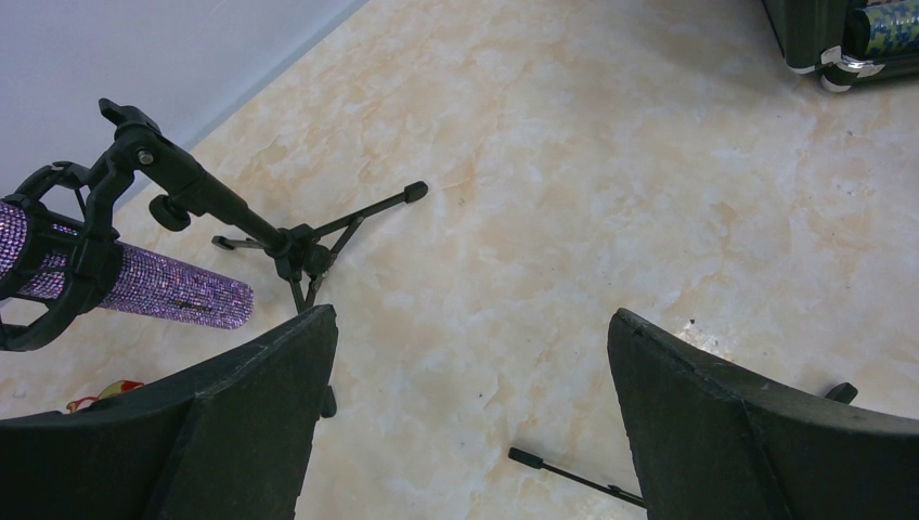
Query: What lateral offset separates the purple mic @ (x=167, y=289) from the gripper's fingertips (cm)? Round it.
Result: Probably 18 cm to the left.
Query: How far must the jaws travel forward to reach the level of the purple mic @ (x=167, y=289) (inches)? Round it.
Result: That'd be 3 in.
